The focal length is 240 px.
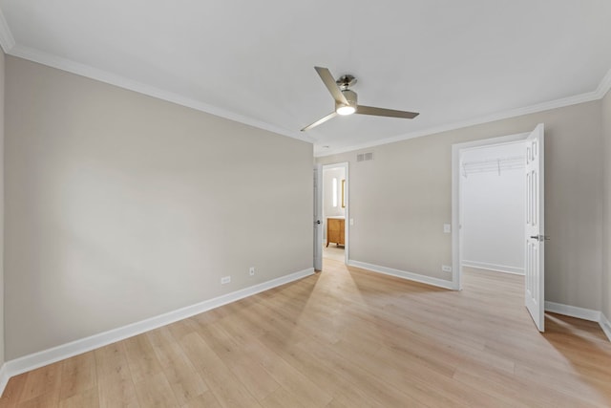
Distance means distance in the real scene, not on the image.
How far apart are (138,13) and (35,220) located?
1831 mm

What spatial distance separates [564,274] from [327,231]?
16.3 ft

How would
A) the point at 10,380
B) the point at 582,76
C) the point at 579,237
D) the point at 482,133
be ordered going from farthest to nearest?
the point at 482,133 > the point at 579,237 > the point at 582,76 > the point at 10,380

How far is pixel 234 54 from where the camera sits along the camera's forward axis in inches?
78.5

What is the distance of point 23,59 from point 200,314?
2869mm

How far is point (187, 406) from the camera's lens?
1.58 meters

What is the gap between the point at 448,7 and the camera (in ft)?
4.91

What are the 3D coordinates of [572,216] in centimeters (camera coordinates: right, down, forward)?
(319, 15, 282)

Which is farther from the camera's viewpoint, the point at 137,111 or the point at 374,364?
the point at 137,111

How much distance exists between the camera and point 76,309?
212cm

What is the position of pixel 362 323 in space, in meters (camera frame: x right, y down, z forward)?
(0.64, 1.34, 2.64)

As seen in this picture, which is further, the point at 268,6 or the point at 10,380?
the point at 10,380

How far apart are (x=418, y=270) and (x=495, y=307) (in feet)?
3.77

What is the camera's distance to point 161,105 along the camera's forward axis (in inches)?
103

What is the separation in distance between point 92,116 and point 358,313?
3478 millimetres

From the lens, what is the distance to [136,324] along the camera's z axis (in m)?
2.43

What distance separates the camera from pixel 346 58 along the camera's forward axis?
2021 mm

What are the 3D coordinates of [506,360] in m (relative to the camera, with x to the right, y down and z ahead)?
(1.72, 1.34, 2.01)

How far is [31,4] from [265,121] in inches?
92.6

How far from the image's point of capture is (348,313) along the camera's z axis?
9.43 feet

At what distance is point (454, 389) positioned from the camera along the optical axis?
1.71 metres

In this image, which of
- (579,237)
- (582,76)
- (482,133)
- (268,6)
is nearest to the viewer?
(268,6)

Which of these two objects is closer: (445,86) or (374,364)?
(374,364)
